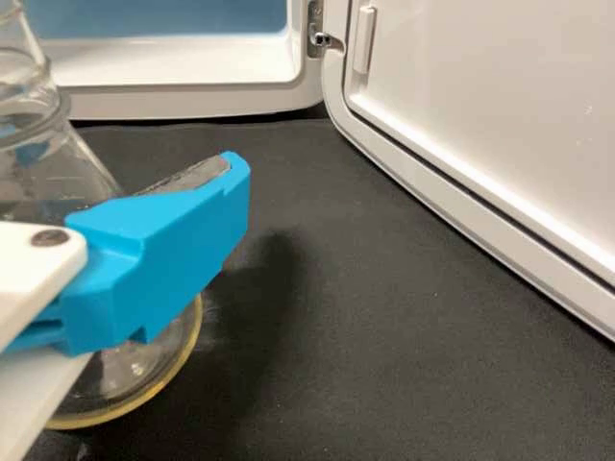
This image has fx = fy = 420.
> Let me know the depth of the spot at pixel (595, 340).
18.0 centimeters
